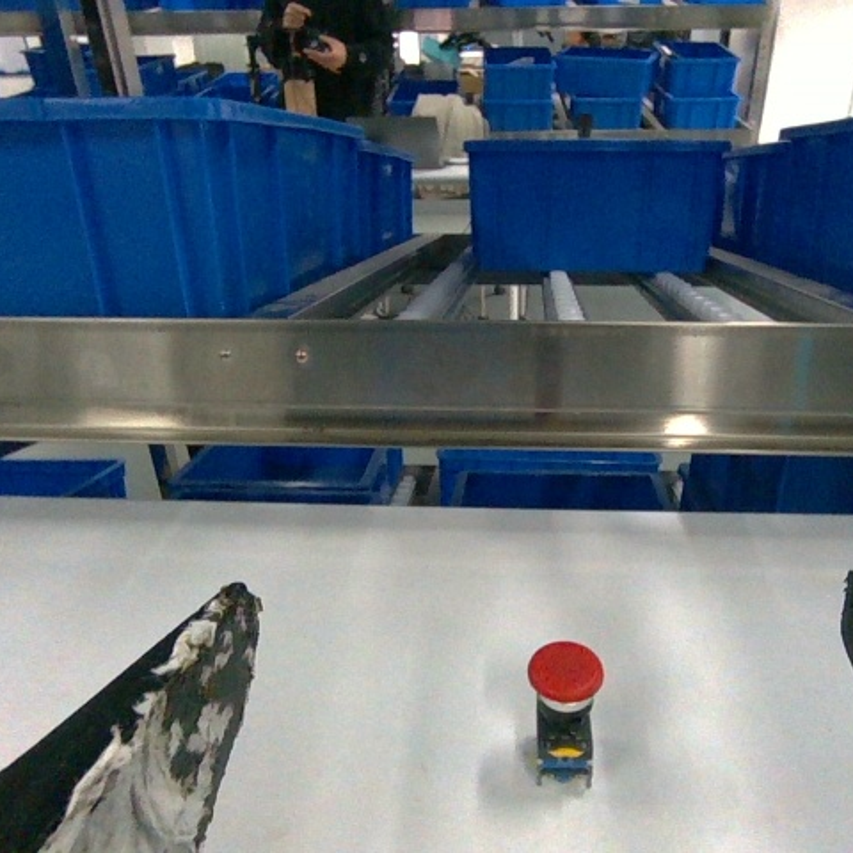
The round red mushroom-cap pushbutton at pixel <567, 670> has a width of 1.5 inches.
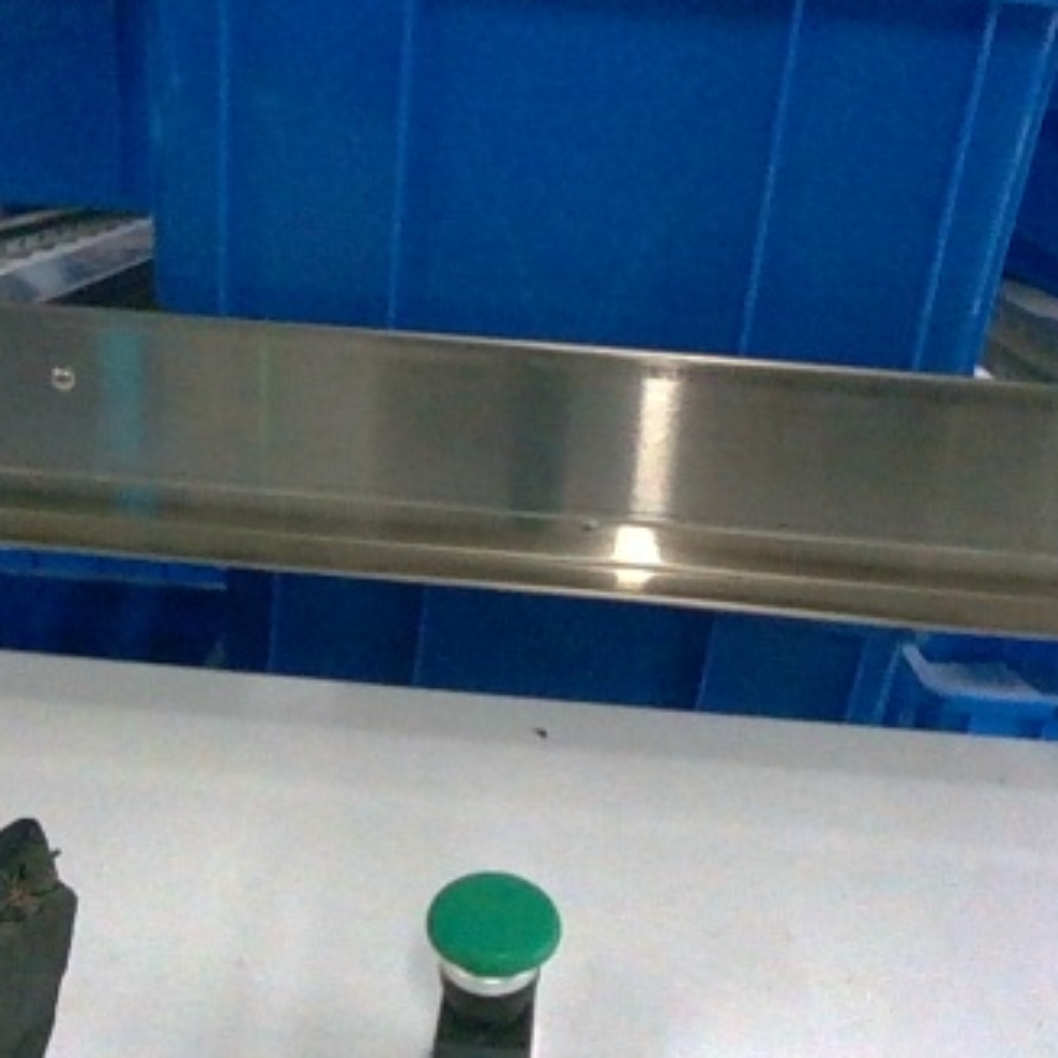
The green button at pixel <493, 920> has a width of 1.5 inches.
